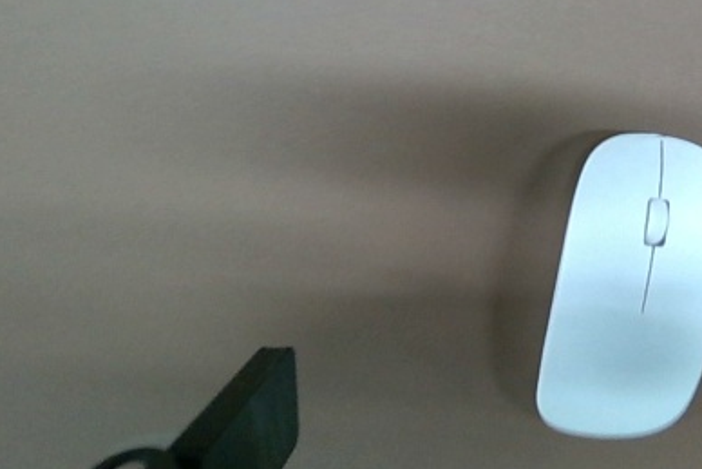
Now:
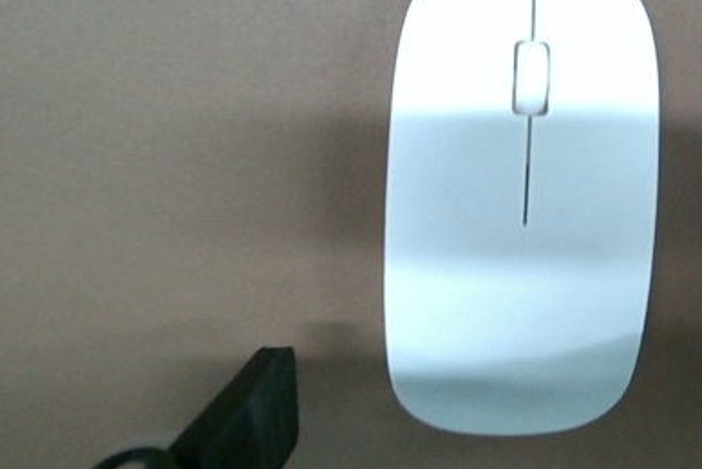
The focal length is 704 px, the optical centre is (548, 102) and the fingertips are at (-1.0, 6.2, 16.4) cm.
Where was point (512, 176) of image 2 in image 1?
[638, 283]
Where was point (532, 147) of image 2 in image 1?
[653, 266]
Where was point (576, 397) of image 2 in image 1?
[651, 414]
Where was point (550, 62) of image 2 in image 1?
[669, 212]
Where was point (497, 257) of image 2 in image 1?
[621, 331]
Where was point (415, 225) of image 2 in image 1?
[573, 307]
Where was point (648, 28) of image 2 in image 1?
out of view
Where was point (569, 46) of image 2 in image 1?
[680, 202]
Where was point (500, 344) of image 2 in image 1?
[610, 383]
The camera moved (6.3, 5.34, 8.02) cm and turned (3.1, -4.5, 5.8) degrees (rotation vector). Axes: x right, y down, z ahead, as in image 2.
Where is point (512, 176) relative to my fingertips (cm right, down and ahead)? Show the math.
Same point in image 1: (638, 283)
Lens distortion: small
Without the rotation = (638, 283) rotated by (-3.1, 4.5, -5.8) degrees = (717, 314)
Disparity in x = 717 - 512 = 205 px
Pixels from centre = 717 - 548 = 169 px
Depth = (focal length · move right - pixels from centre · move ahead) / disparity = (704 · 6.3 - 169 · 8.02) / 205 = (4435.2 - 1355.38) / 205 = 3079.82 / 205 = 15.0 cm
Right of the camera = (x - centre x) · depth / focal length = (512 - 548) · 15.0 / 704 = -0.8 cm
Down from the camera = (y - centre y) · depth / focal length = (176 - 102) · 15.0 / 704 = 1.6 cm
From the fingertips = (right, down, depth) - fingertips = (-0.8, 1.6, 15.0) - (-1.0, 6.2, 16.4) = (0.2, -4.6, -1.4) cm
Between the fingers? no
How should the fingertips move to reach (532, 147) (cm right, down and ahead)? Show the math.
Same point in image 1: (653, 266)
Lens distortion: small
Without the rotation = (653, 266) rotated by (-3.1, 4.5, -5.8) degrees = (731, 295)
Disparity in x = 731 - 532 = 199 px
Pixels from centre = 731 - 548 = 183 px
Depth = (focal length · move right - pixels from centre · move ahead) / disparity = (704 · 6.3 - 183 · 8.02) / 199 = (4435.2 - 1467.66) / 199 = 2967.54 / 199 = 14.9 cm
Right of the camera = (x - centre x) · depth / focal length = (532 - 548) · 14.9 / 704 = -0.3 cm
Down from the camera = (y - centre y) · depth / focal length = (147 - 102) · 14.9 / 704 = 1.0 cm
From the fingertips = (right, down, depth) - fingertips = (-0.3, 1.0, 14.9) - (-1.0, 6.2, 16.4) = (0.7, -5.2, -1.5) cm
Between the fingers? no
